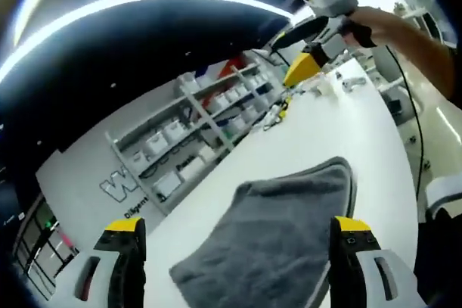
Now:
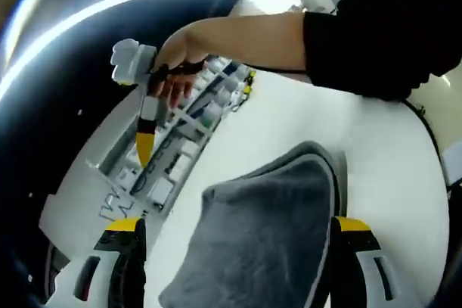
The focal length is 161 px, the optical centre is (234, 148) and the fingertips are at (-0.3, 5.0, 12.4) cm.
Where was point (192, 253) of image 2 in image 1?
[216, 234]
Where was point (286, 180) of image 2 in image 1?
[318, 180]
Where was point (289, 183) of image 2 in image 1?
[321, 182]
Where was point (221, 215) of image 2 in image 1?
[255, 204]
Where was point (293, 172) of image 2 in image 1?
[324, 177]
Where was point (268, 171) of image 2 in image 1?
[304, 174]
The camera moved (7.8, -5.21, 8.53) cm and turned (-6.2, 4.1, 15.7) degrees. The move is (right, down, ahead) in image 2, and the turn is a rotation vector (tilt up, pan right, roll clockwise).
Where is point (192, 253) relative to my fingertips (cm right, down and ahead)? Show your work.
Match in image 1: (216, 234)
Lens distortion: too large to triangulate
Estimated depth: about 28.6 cm
Right of the camera: about -9.2 cm
Down from the camera: about 22.7 cm
Offset = (right, down, depth) - fingertips = (-9.2, 22.7, 28.6) - (-0.3, 5.0, 12.4) = (-8.9, 17.7, 16.2) cm
Between the fingers? no
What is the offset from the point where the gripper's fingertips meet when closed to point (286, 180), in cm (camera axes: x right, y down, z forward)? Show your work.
Match in image 1: (318, 180)
Lens distortion: significant, but it mostly cancels in the depth
Without the rotation = (318, 180) rotated by (6.2, -4.1, -15.7) degrees = (306, 140)
Parallax in y = 140 - 180 = -40 px
Pixels from centre = 140 - 148 = -8 px
Depth = (focal length * move down - pixels from centre * move ahead) / parallax = (161 * (-5.21) - (-8) * 8.53) / (-40) = (-838.81 - (-68.24)) / (-40) = -770.57 / (-40) = 19.3 cm
Right of the camera: about 6.5 cm
Down from the camera: about 4.0 cm
Offset = (right, down, depth) - fingertips = (6.5, 4.0, 19.3) - (-0.3, 5.0, 12.4) = (6.8, -1.0, 6.9) cm
Between the fingers? no
